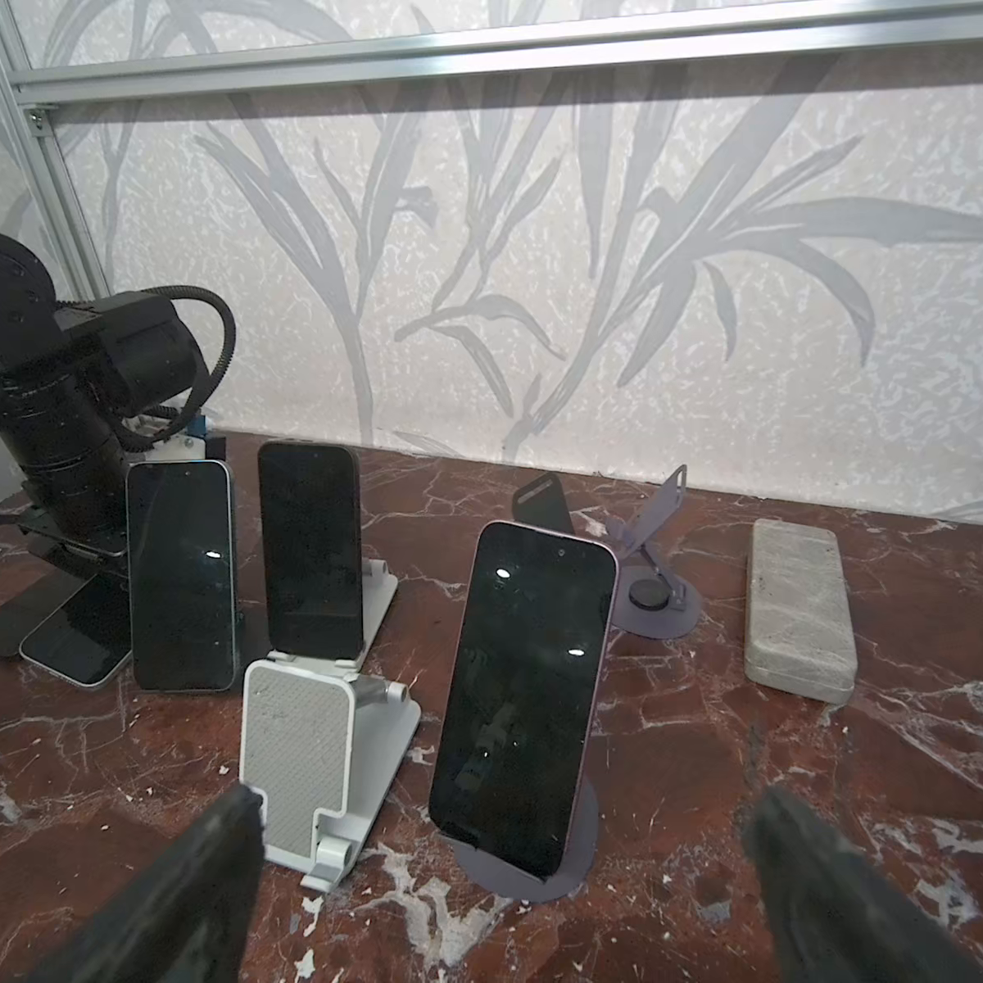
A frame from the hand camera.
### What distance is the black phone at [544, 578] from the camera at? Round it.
It's 26cm away.

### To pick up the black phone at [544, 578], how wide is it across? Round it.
Probably around 7cm.

